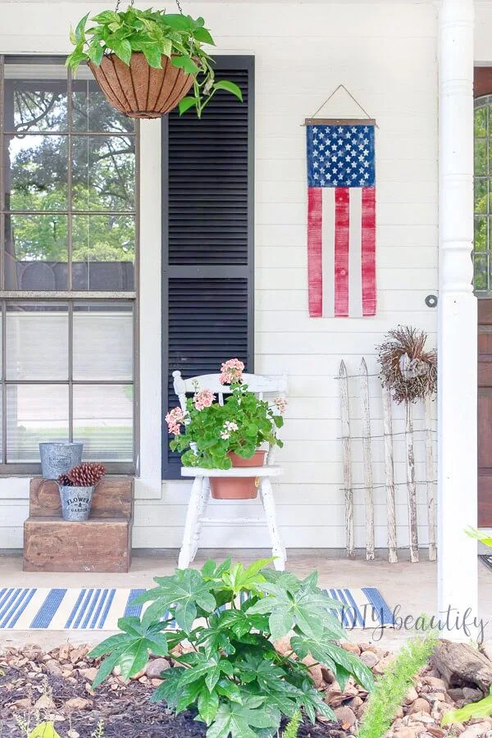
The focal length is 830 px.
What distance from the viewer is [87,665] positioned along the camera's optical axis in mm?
2457

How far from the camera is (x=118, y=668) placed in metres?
2.41

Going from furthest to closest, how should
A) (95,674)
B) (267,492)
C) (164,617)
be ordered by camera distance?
(267,492) > (164,617) > (95,674)

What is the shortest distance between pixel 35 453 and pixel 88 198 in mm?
1344

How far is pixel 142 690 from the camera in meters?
2.26

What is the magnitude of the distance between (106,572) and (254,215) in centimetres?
192

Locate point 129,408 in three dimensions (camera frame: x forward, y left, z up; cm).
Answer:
(430, 60, -21)

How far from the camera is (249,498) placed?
12.5 feet

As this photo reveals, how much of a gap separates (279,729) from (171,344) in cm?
243

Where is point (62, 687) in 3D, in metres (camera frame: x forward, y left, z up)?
(2.27, 0.50, -0.87)

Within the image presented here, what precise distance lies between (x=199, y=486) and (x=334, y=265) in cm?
135

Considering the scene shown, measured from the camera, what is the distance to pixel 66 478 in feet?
13.0

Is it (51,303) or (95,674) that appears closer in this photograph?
(95,674)

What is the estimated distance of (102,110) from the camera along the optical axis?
4242 mm

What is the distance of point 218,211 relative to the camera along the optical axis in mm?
4199

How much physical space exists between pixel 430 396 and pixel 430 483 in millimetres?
442

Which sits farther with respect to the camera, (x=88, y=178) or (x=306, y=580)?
(x=88, y=178)

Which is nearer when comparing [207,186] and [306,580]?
[306,580]

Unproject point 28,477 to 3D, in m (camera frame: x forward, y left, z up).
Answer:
(4.22, 1.11, -0.56)

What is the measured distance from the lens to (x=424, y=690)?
225 cm

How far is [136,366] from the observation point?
14.0 ft

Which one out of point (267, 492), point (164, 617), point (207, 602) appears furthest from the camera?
point (267, 492)

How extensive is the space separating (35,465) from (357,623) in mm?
1951
